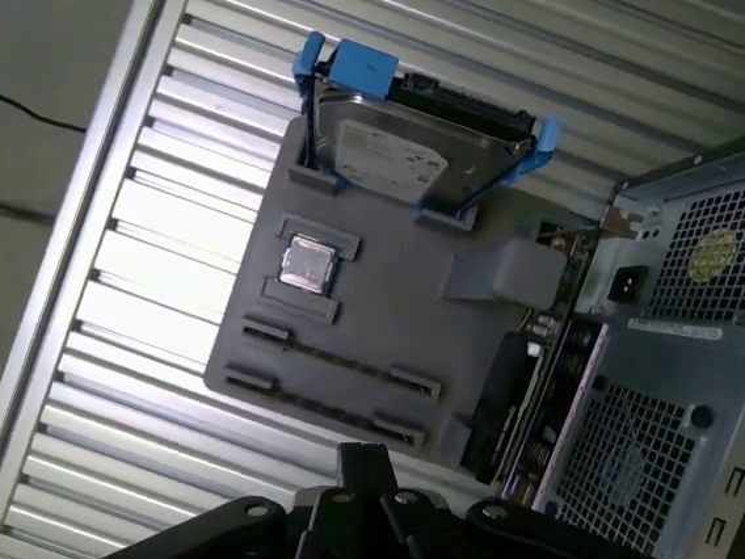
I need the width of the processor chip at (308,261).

35 mm

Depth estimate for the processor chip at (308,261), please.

357 mm

